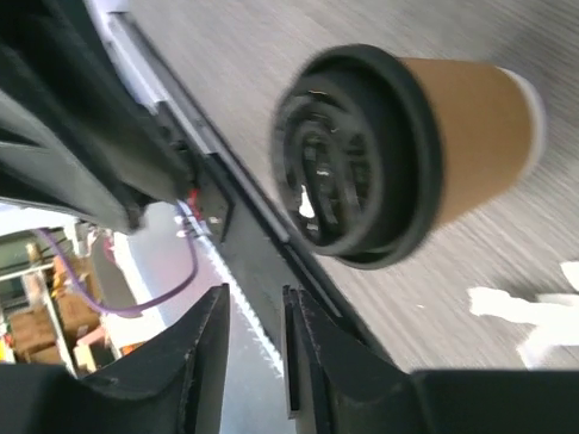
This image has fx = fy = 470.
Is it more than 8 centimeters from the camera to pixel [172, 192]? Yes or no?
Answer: Yes
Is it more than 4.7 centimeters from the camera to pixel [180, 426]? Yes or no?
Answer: Yes
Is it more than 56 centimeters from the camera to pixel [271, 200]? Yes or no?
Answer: No
